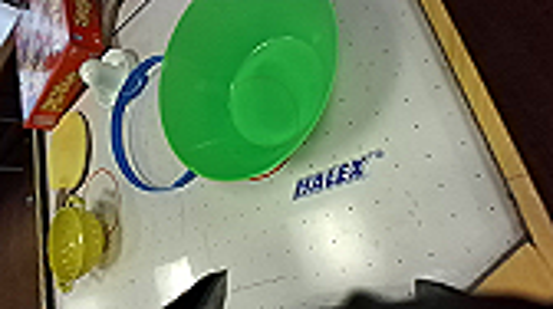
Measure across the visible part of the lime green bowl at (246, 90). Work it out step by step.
True size ~ 18.6 cm
Edges: (159, 90), (327, 90)
Size in pixels = 327 - 159 = 168 px
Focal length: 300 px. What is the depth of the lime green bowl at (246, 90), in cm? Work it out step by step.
Distance = focal length * true size / size in pixels = 300 * 18.6 / 168 = 33.2 cm
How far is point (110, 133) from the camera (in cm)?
47.5
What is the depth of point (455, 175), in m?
0.23
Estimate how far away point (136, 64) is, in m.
0.51
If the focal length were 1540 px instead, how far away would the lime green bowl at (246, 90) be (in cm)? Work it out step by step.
Distance = focal length * true size / size in pixels = 1540 * 18.6 / 168 = 170.5 cm
